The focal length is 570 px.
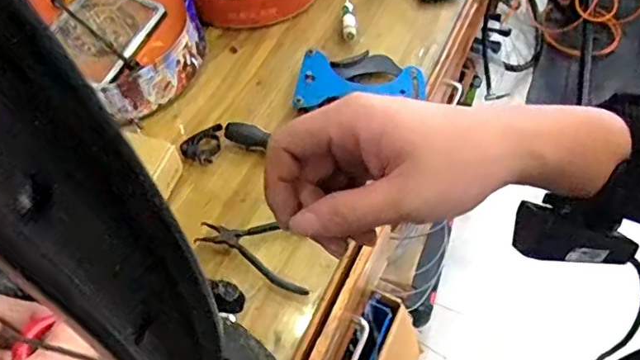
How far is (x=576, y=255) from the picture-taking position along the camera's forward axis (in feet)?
1.116

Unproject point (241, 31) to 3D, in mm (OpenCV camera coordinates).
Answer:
(-132, -249, 952)

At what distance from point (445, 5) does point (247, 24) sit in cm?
34.7

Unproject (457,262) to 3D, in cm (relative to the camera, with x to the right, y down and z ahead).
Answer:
(35.3, 21.4, 145.3)

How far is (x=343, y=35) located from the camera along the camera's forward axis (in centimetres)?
93.9

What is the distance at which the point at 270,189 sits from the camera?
28.8 cm

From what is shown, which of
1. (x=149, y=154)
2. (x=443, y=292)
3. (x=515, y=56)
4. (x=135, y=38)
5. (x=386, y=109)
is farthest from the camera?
(x=515, y=56)

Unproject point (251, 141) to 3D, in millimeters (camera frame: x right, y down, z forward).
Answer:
(-97, -55, 807)

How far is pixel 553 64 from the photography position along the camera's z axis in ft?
6.592

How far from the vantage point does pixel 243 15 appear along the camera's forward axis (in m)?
0.950

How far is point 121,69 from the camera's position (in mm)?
825

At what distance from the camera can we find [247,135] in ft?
2.642

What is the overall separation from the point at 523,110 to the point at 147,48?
71.2 cm

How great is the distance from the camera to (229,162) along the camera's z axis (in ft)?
2.639

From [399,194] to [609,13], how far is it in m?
2.258

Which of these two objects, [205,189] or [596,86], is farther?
[596,86]

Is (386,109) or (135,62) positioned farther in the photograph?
(135,62)

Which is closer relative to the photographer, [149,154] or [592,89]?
[149,154]

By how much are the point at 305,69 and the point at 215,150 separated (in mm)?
194

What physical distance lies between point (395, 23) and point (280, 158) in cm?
74.6

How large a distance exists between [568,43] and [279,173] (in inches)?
80.37

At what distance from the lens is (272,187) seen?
28.8cm

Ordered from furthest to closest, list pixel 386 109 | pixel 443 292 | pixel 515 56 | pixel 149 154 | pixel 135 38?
pixel 515 56 > pixel 443 292 > pixel 135 38 > pixel 149 154 > pixel 386 109
